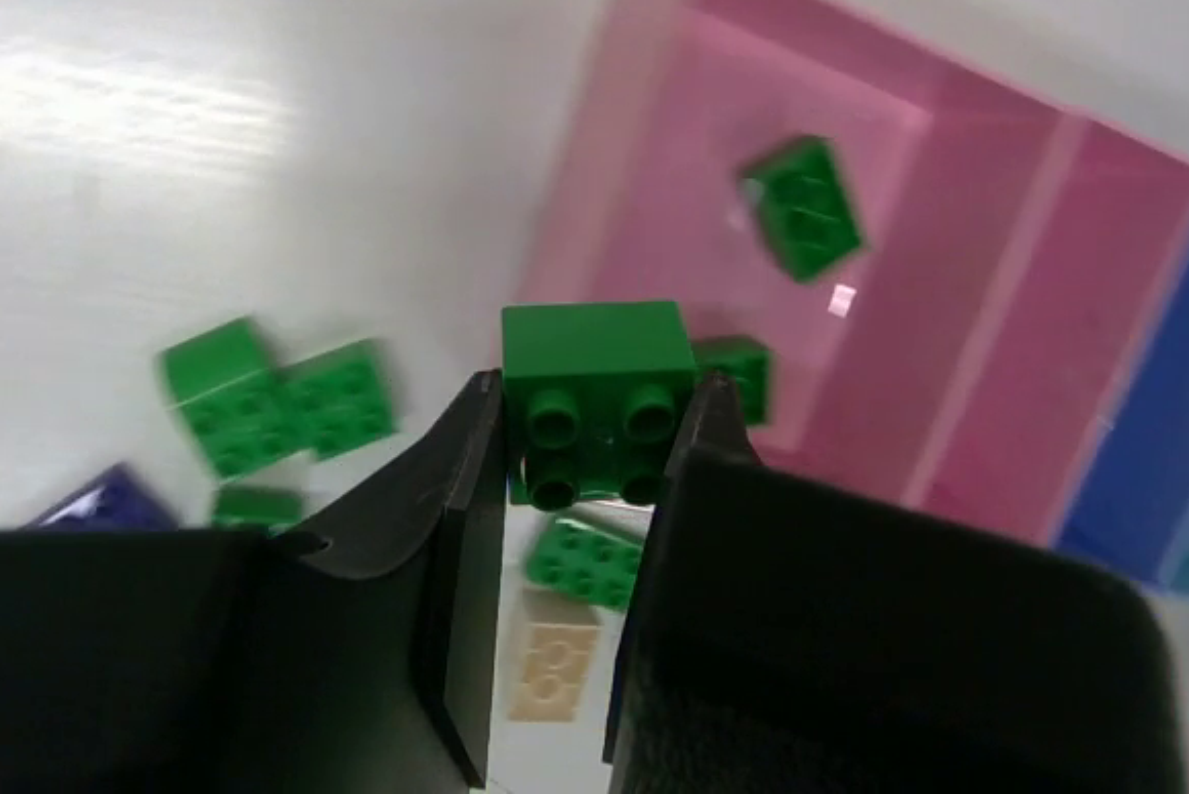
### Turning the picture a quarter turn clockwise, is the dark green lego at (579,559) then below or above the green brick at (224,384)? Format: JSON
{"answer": "below"}

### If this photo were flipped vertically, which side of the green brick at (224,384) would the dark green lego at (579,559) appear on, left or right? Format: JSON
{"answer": "right"}

